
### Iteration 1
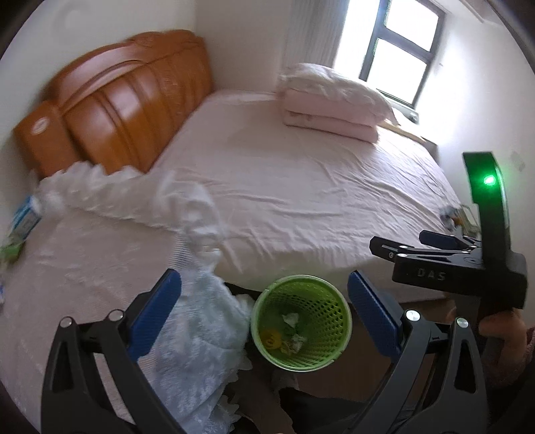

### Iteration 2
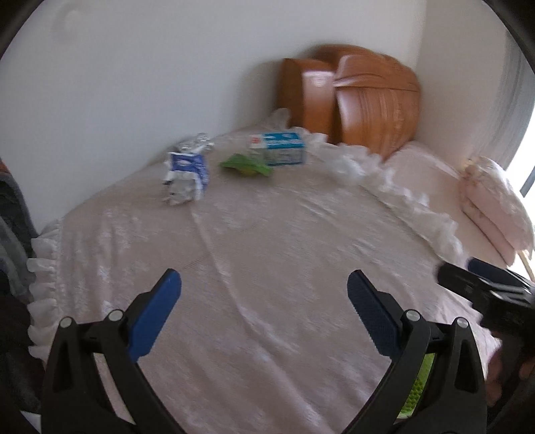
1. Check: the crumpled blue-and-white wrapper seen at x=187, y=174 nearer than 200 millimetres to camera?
no
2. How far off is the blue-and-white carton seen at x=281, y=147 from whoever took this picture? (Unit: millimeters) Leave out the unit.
374
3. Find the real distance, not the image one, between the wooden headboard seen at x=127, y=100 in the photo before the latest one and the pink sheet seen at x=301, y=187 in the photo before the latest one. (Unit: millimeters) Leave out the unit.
779
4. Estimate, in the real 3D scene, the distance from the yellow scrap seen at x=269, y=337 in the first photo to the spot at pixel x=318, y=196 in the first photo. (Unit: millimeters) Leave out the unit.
562
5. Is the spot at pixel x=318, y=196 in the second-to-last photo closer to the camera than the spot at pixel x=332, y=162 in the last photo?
no
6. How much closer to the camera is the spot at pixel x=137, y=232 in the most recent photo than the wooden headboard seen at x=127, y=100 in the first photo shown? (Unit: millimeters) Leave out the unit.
268
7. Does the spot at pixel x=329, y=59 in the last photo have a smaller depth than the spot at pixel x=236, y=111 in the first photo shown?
yes
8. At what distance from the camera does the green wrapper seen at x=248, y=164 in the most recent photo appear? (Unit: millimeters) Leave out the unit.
347
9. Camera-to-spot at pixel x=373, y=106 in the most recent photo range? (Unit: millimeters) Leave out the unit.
631
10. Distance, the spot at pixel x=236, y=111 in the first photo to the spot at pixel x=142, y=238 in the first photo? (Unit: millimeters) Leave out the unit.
1177
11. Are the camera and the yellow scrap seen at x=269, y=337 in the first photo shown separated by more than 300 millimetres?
yes
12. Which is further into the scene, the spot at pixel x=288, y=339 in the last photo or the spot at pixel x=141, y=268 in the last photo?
spot at pixel x=141, y=268 in the last photo
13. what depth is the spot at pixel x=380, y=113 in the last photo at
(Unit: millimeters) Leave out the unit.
682
